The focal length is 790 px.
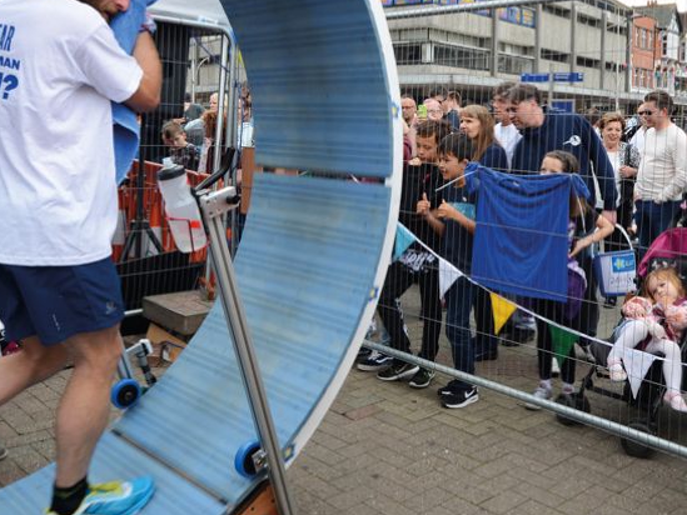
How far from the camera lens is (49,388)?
17.9ft

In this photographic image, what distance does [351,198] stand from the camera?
335 centimetres

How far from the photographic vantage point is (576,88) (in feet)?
16.2

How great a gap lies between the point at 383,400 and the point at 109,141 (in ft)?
10.8

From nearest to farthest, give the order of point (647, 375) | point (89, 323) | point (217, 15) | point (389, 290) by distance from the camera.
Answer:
point (89, 323) → point (647, 375) → point (389, 290) → point (217, 15)

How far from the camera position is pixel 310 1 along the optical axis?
3260 mm

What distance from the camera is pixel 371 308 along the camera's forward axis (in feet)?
10.3

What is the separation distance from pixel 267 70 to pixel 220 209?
1.14 meters

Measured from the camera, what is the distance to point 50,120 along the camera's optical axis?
2510 millimetres

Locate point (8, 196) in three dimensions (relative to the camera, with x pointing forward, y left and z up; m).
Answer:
(2.52, 1.07, 0.19)

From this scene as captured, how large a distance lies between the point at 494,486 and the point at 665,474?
1.00m

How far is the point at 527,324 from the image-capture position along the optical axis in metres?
6.58

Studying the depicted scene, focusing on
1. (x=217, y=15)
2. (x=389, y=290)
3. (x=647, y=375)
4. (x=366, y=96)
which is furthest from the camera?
(x=217, y=15)

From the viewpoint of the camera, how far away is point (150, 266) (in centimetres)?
674

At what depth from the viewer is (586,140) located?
16.2 ft

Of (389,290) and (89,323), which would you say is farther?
(389,290)

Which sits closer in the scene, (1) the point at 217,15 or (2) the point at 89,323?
(2) the point at 89,323

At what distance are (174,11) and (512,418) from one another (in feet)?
15.6

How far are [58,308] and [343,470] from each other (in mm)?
2224

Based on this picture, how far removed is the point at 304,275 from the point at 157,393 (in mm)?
894

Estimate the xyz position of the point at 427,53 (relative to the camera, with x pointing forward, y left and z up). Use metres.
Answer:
(5.54, -0.59, 1.44)

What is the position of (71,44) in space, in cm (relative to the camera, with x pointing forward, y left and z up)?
(248, 86, 67)

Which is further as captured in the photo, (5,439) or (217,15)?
(217,15)
